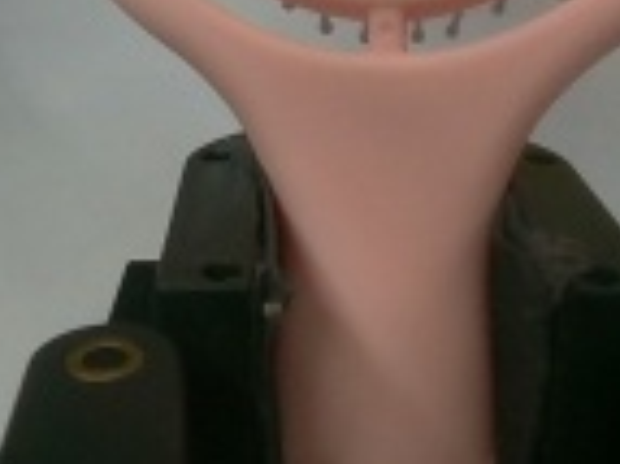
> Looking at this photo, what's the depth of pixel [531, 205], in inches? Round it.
3 inches
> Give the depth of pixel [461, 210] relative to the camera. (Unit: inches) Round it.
3 inches
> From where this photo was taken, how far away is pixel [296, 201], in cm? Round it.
8 centimeters
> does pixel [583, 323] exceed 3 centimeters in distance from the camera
Yes
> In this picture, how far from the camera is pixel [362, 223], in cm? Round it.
7 centimeters
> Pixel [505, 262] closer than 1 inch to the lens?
No
